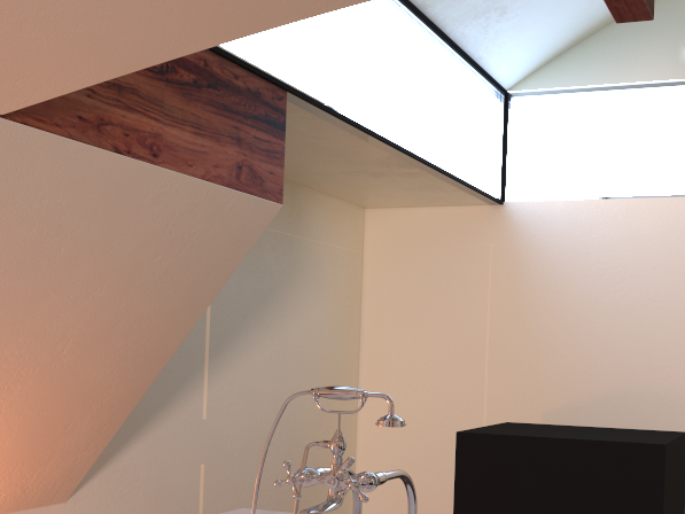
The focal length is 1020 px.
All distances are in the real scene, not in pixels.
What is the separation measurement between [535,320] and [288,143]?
74.2 inches

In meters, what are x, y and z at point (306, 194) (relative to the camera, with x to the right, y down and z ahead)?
(-0.17, -0.31, 5.14)

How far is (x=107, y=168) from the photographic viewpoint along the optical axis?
8.16ft

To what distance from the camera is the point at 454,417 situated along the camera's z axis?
214 inches

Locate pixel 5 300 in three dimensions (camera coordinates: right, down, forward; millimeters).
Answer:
(-819, 107, 2520)

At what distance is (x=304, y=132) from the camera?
3.87 meters

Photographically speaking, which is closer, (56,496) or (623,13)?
(623,13)

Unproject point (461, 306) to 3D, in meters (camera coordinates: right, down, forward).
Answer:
(0.65, 0.27, 5.48)

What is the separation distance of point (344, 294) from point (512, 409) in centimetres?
109

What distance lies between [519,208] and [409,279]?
721 millimetres

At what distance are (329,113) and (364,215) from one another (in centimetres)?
226

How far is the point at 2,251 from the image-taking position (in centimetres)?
240

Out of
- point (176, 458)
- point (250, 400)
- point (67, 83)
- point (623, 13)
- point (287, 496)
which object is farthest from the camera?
point (287, 496)

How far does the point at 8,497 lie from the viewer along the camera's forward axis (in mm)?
3163

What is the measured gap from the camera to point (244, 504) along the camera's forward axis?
4.55 m

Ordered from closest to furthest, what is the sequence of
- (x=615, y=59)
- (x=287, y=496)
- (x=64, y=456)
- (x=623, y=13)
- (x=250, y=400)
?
(x=623, y=13) → (x=64, y=456) → (x=250, y=400) → (x=287, y=496) → (x=615, y=59)

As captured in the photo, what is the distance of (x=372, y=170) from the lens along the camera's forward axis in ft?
15.1

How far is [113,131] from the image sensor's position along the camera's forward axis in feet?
8.12

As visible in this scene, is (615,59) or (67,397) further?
(615,59)

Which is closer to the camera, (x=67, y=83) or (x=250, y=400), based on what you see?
(x=67, y=83)

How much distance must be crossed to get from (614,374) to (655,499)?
1.26 m

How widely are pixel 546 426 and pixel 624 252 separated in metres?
1.02

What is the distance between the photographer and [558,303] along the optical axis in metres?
5.25
